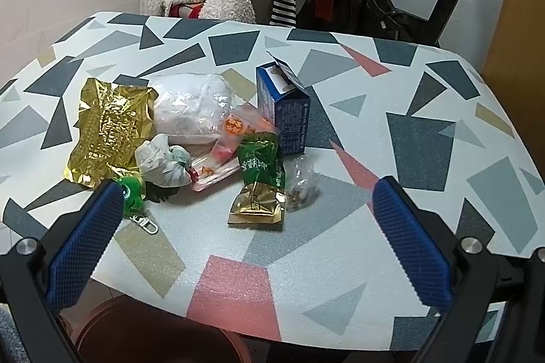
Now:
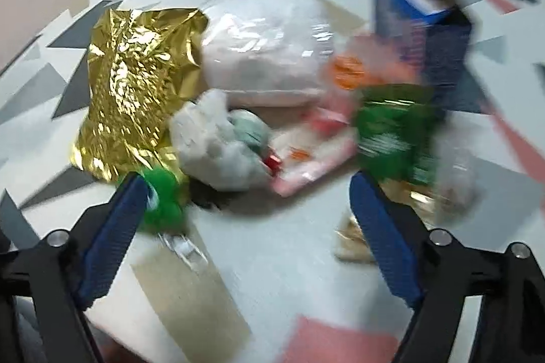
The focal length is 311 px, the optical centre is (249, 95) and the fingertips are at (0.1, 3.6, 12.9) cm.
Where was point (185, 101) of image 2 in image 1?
[144, 139]
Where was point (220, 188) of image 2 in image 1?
[164, 186]
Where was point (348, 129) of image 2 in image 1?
[233, 157]
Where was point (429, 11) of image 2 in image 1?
[280, 91]
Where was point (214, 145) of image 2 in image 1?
[163, 162]
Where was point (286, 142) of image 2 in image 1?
[200, 163]
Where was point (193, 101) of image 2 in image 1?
[149, 140]
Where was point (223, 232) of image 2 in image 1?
[165, 213]
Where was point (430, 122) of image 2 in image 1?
[280, 153]
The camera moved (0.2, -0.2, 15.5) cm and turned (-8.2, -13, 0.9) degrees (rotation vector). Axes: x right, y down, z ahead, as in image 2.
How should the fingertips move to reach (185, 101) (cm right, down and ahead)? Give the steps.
In image 1: (144, 139)
Lens distortion: too large to triangulate
Depth by eye ≈ 19.1 cm
Right of the camera = (x - centre x) · depth / focal length = (185 - 249) · 19.1 / 311 = -3.9 cm
Down from the camera = (y - centre y) · depth / focal length = (101 - 95) · 19.1 / 311 = 0.4 cm
Offset = (right, down, depth) - fingertips = (-3.9, 0.4, 19.1) - (0.1, 3.6, 12.9) = (-4.0, -3.2, 6.2) cm
Between the fingers? no
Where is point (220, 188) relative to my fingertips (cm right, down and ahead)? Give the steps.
In image 1: (164, 186)
Lens distortion: too large to triangulate
Depth by eye ≈ 17.0 cm
Right of the camera ≈ -1.6 cm
Down from the camera ≈ 5.3 cm
Offset = (right, down, depth) - fingertips = (-1.6, 5.3, 17.0) - (0.1, 3.6, 12.9) = (-1.7, 1.7, 4.1) cm
Between the fingers? no
